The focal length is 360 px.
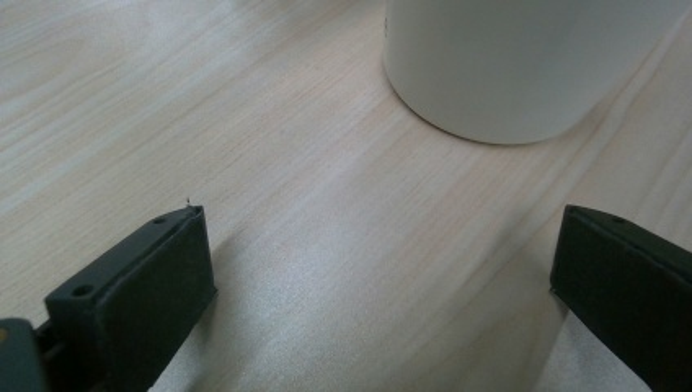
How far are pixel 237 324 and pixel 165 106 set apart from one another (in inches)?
3.21

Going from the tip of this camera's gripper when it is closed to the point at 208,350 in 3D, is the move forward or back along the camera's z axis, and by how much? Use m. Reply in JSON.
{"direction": "back", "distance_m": 0.023}

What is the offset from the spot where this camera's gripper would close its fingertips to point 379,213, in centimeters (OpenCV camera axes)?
(0.0, -0.2, -0.6)

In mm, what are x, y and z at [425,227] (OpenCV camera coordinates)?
(23, 9, 105)

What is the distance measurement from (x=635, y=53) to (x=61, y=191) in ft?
0.549

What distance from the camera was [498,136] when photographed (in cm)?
11.1

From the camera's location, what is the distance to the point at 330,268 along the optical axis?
0.327ft

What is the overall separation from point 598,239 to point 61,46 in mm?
191

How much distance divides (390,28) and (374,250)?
70 mm

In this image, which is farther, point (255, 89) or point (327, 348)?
point (255, 89)

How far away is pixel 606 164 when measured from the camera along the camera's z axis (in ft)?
0.375

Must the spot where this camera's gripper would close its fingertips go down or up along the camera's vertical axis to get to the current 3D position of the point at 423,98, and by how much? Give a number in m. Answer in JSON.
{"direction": "up", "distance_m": 0.038}

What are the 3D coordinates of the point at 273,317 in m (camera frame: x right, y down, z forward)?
(-0.019, 0.032, 0.094)

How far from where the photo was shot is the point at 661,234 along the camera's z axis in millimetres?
103

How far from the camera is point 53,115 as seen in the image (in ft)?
0.407

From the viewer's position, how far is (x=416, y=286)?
0.097 metres

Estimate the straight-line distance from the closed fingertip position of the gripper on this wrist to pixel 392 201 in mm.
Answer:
9

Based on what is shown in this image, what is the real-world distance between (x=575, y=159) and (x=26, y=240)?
17.1 centimetres

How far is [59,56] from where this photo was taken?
0.137 meters

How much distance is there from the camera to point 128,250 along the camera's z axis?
0.205 feet

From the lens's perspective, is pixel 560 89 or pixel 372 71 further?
pixel 372 71

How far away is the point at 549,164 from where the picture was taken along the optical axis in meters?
0.114

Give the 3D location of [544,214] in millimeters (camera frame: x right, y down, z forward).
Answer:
(60, 6, 107)

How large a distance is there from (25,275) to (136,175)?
0.130ft
